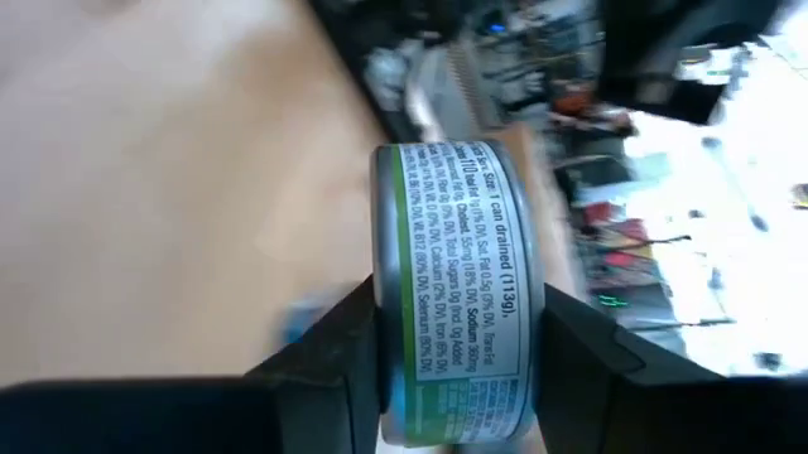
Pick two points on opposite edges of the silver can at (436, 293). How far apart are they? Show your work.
Real size: about 3.6 cm
Opposite edges: (376, 297), (542, 288)
Size in the image = sqrt((542 - 376)^2 + (297 - 288)^2) = 166 px
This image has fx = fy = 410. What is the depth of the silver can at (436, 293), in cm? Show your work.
Distance = focal length * real size / size in the image = 410 * 3.6 / 166 = 8.9 cm
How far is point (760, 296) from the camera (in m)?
2.984
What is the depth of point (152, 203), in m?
0.208
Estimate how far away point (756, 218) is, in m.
3.075
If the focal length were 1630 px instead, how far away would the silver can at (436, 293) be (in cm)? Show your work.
Distance = focal length * real size / size in the image = 1630 * 3.6 / 166 = 35.3 cm
